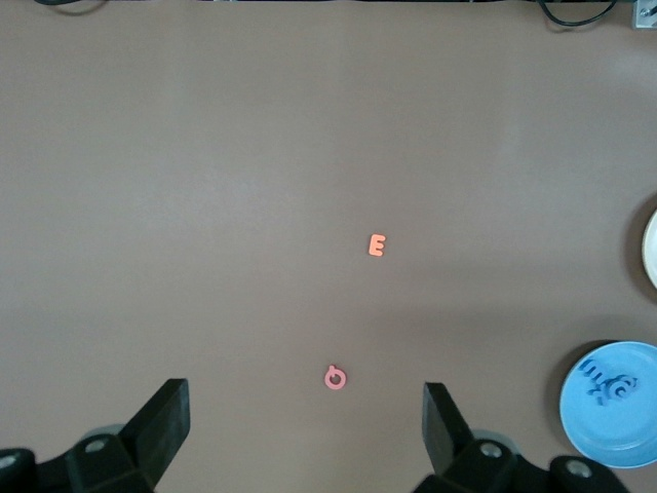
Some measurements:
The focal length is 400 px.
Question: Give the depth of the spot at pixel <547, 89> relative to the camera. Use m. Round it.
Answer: 0.60

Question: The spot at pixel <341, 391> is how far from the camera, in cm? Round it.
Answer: 63

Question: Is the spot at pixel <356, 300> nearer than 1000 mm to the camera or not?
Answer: Yes

